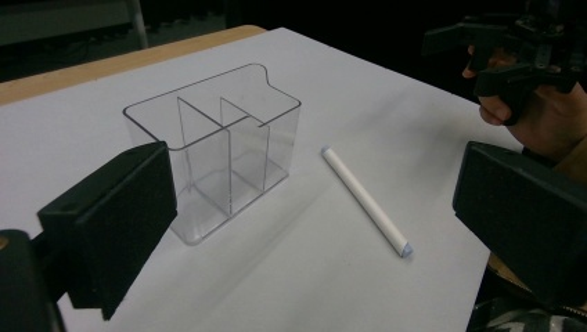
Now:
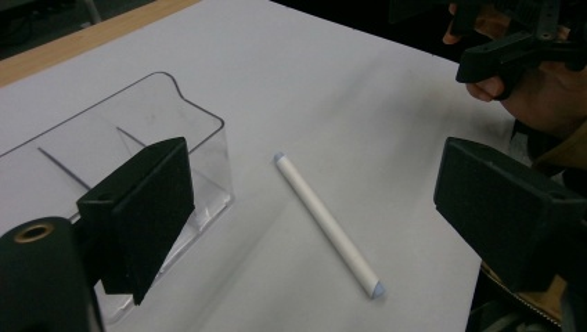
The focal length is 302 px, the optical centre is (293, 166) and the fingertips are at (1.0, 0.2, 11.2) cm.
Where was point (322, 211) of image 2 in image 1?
[362, 191]
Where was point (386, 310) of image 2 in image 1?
[414, 267]
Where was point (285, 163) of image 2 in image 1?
[331, 154]
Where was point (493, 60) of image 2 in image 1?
[502, 79]
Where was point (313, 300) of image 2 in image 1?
[353, 252]
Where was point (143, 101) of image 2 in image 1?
[240, 83]
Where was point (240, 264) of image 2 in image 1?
[294, 220]
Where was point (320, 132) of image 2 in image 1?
[358, 137]
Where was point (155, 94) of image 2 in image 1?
[249, 79]
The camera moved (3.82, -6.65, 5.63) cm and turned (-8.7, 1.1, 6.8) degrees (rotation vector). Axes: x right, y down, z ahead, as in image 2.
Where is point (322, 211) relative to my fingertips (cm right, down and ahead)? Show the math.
In image 1: (362, 191)
Lens distortion: small
With the camera's turn undone = (362, 191) rotated by (8.7, -1.1, -6.8) degrees = (356, 137)
Shift in y = 137 − 211 = -74 px
Pixels from centre = 137 − 166 = -29 px
Depth = (focal length × move down − pixels from centre × move ahead) / shift = (302 × (-6.65) − (-29) × 5.63) / (-74) = (-2008.3 − (-163.27)) / (-74) = -1845.03 / (-74) = 24.9 cm
Right of the camera = (x − centre x) × depth / focal length = (322 − 293) × 24.9 / 302 = 2.4 cm
Down from the camera = (y − centre y) × depth / focal length = (211 − 166) × 24.9 / 302 = 3.7 cm
From the fingertips = (right, down, depth) − fingertips = (2.4, 3.7, 24.9) − (1.0, 0.2, 11.2) = (1.4, 3.5, 13.7) cm
Would closing now pinch that exact spot? no
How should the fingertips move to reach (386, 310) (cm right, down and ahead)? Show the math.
In image 1: (414, 267)
Lens distortion: small
With the camera's turn undone = (414, 267) rotated by (8.7, -1.1, -6.8) degrees = (411, 204)
Shift in y = 204 − 310 = -106 px
Pixels from centre = 204 − 166 = 38 px
Depth = (focal length × move down − pixels from centre × move ahead) / shift = (302 × (-6.65) − 38 × 5.63) / (-106) = (-2008.3 − 213.94) / (-106) = -2222.24 / (-106) = 21.0 cm
Right of the camera = (x − centre x) × depth / focal length = (386 − 293) × 21.0 / 302 = 6.5 cm
Down from the camera = (y − centre y) × depth / focal length = (310 − 166) × 21.0 / 302 = 10.0 cm
From the fingertips = (right, down, depth) − fingertips = (6.5, 10.0, 21.0) − (1.0, 0.2, 11.2) = (5.5, 9.8, 9.8) cm
Would closing now pinch that exact spot? no
